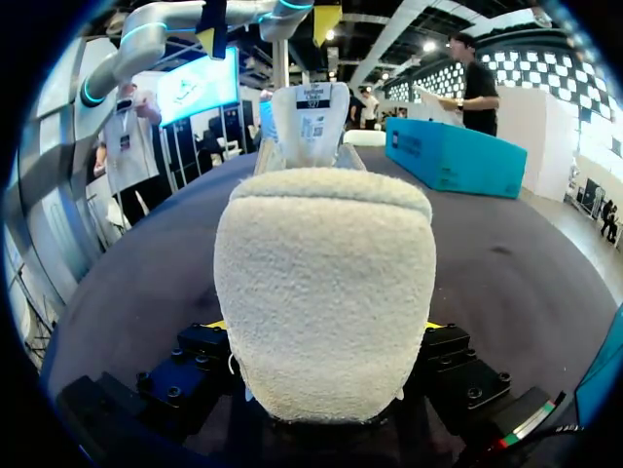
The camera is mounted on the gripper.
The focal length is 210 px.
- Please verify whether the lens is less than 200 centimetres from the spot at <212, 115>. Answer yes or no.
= No
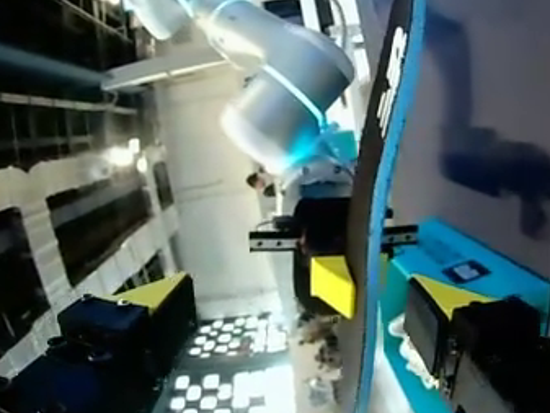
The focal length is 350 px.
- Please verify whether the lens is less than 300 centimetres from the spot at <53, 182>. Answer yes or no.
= No
